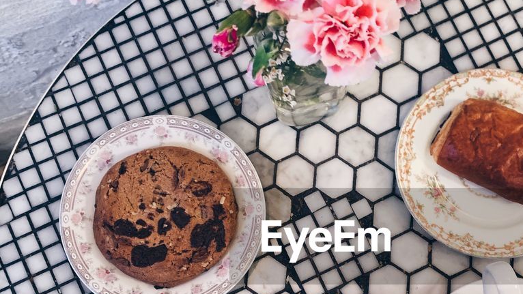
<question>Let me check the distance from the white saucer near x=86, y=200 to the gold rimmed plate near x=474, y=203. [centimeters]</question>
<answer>29.9cm</answer>
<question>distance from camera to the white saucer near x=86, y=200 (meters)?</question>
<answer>0.732m</answer>
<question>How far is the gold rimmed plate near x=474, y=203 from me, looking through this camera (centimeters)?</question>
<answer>74.0cm</answer>
